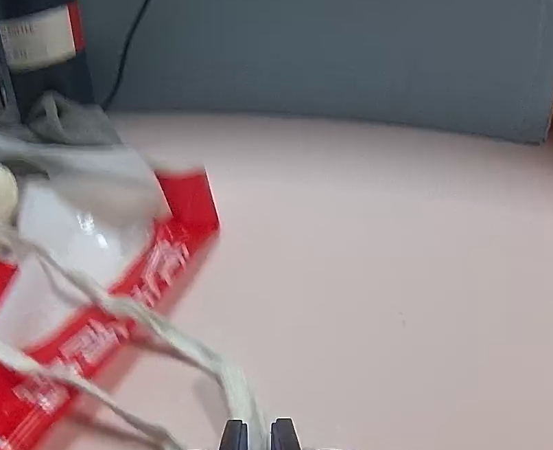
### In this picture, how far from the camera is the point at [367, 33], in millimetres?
375 millimetres

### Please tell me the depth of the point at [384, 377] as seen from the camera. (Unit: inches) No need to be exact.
8 inches

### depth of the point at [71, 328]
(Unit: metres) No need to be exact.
0.22 metres

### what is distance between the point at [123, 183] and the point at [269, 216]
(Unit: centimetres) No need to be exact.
9 centimetres

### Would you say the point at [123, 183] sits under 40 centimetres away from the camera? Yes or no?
yes

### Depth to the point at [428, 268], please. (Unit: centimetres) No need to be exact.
26 centimetres

